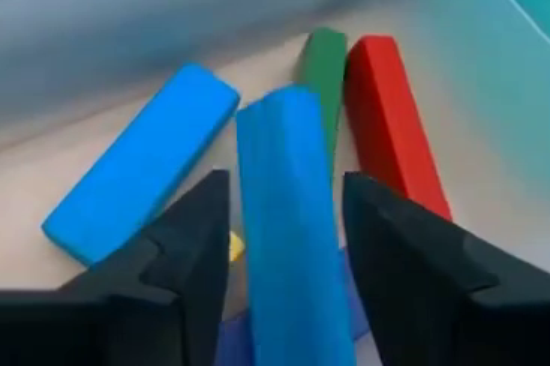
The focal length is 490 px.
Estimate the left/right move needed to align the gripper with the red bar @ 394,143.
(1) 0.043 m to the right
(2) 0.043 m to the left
(1) 0.043 m to the right
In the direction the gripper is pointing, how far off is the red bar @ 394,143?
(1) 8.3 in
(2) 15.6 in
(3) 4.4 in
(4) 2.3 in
(4) 2.3 in
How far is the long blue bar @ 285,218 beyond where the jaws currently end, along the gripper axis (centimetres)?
0.7 cm.
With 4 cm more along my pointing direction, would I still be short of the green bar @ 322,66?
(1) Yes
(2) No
(1) Yes
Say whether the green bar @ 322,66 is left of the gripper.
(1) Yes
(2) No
(2) No
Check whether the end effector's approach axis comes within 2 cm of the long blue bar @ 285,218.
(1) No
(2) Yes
(2) Yes
